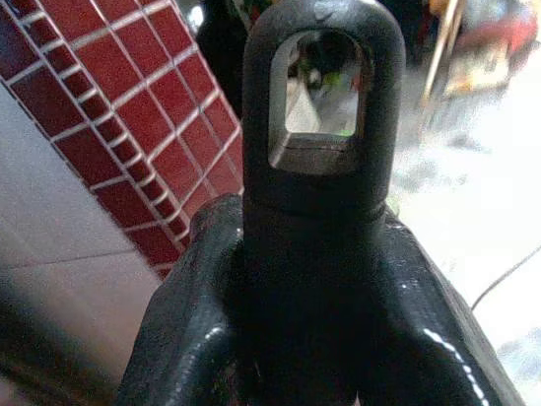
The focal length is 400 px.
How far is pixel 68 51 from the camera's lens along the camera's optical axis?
0.278 metres

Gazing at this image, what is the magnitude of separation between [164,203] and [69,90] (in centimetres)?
11.3

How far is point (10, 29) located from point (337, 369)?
30.8cm

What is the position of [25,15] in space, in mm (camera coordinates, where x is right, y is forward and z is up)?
(-165, 259, 126)

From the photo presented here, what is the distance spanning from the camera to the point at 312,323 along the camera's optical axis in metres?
0.064

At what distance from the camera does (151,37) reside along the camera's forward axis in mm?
356

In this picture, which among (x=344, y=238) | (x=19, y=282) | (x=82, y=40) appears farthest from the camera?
(x=19, y=282)

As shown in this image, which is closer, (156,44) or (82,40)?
(82,40)

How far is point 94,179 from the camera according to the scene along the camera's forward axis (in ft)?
1.082

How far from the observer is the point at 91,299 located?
1.582 feet

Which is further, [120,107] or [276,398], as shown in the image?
[120,107]

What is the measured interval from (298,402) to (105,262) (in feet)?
1.258

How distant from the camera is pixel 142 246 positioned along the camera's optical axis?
36.8cm

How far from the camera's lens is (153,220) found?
339mm

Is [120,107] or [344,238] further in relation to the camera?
[120,107]

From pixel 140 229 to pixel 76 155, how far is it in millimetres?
82

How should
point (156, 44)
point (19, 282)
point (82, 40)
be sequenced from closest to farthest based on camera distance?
1. point (82, 40)
2. point (156, 44)
3. point (19, 282)

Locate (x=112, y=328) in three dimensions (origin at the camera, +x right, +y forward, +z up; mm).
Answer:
(-206, 522, -164)

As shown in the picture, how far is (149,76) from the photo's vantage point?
1.131ft

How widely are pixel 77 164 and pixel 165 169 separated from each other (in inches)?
2.78

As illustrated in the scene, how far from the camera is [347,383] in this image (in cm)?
7.1

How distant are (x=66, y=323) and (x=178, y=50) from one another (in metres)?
0.416

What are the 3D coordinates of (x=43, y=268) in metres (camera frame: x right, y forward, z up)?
(-0.269, 0.468, -0.078)
